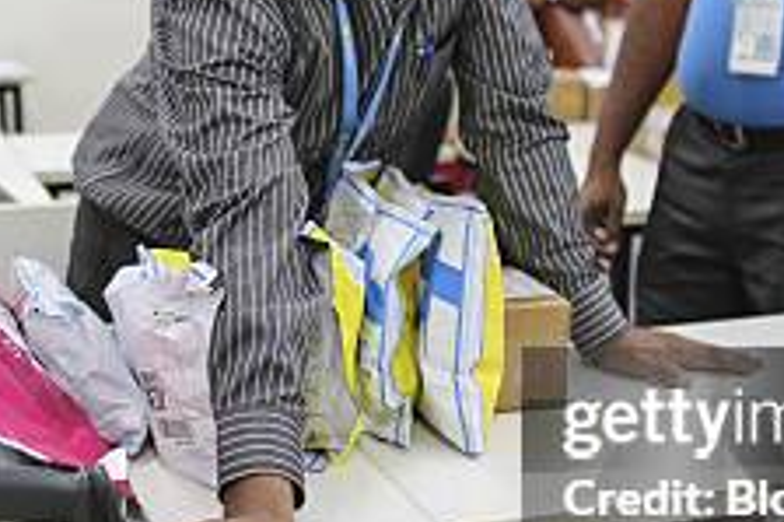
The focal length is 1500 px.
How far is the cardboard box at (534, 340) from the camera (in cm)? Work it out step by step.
Edge pixels: (519, 272), (512, 412)
Real size ≈ 15.7 cm
Size in pixels = √((519 − 512)² + (412 − 272)²) = 140 px
Distance from the camera = focal length × real size ÷ size in pixels = 1500 × 15.7 ÷ 140 = 168.2 cm
